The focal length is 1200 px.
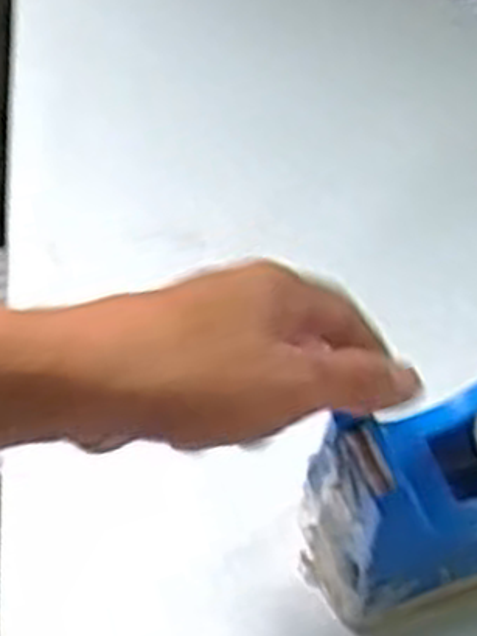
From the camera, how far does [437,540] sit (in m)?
0.425

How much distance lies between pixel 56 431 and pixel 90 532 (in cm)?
14.2

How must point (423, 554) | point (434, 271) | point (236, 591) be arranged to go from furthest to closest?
point (434, 271)
point (236, 591)
point (423, 554)

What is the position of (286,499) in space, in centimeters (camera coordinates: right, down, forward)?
(2.0, 7.5, 49.0)

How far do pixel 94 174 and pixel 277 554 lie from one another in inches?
8.90

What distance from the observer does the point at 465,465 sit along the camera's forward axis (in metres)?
0.446

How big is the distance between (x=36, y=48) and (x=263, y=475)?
27.5 centimetres

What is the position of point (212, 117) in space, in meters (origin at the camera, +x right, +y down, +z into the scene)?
(-0.014, -0.104, 0.623)

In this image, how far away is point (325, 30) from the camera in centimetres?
64.1

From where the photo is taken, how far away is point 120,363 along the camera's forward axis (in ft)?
1.094

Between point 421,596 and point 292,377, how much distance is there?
15.2cm

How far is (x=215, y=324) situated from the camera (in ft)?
1.143

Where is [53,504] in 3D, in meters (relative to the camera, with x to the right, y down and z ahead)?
(-0.074, 0.075, 0.478)

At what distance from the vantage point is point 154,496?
486 mm

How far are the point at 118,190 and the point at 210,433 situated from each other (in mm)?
272

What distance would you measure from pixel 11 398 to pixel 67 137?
0.305m

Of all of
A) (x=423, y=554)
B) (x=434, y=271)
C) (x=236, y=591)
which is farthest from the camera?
(x=434, y=271)

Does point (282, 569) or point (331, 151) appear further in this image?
point (331, 151)

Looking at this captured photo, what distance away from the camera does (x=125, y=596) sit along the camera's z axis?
1.535ft

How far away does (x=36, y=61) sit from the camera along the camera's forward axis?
24.79 inches

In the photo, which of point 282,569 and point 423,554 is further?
point 282,569

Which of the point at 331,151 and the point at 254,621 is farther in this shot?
the point at 331,151

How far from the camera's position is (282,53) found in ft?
2.083
